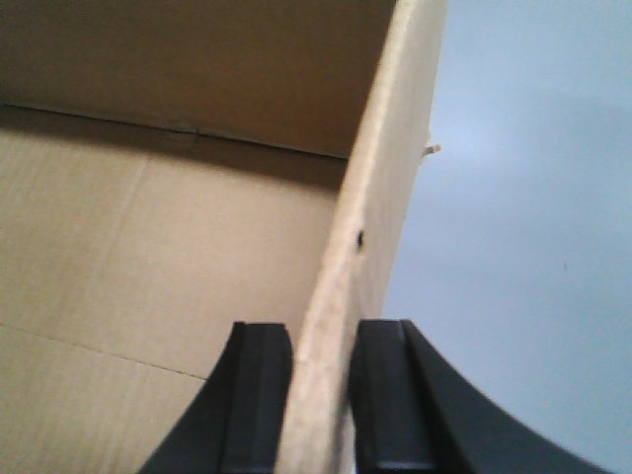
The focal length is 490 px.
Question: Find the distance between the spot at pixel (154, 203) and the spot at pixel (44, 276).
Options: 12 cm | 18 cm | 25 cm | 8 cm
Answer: 8 cm

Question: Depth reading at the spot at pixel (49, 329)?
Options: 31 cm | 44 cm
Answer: 31 cm

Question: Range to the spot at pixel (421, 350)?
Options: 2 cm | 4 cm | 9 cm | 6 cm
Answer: 9 cm

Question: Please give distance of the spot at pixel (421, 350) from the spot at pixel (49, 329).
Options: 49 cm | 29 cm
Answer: 29 cm

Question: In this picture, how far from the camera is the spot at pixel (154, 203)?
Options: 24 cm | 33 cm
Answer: 33 cm

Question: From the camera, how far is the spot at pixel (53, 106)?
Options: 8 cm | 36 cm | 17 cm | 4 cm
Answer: 36 cm

